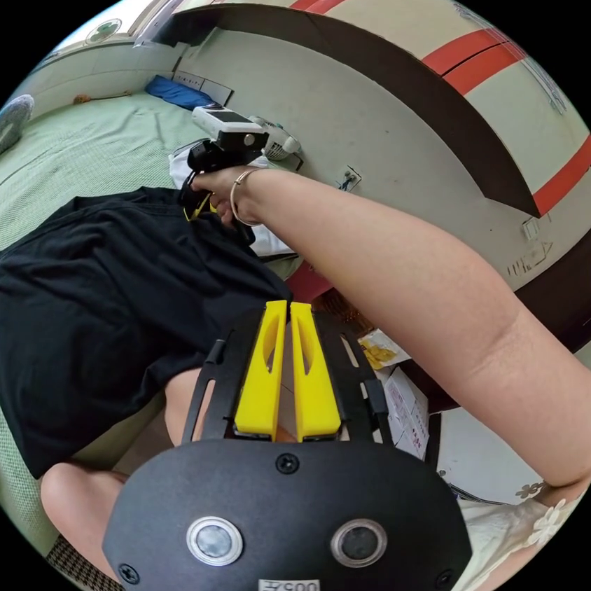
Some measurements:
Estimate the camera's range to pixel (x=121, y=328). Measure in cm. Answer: 24.9 centimeters
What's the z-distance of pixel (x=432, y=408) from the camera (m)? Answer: 1.947 meters
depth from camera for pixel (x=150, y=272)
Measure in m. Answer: 0.319 meters
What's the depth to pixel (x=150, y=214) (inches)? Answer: 14.5 inches
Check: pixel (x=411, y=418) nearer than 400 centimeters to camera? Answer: yes
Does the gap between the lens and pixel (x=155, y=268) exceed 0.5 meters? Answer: no
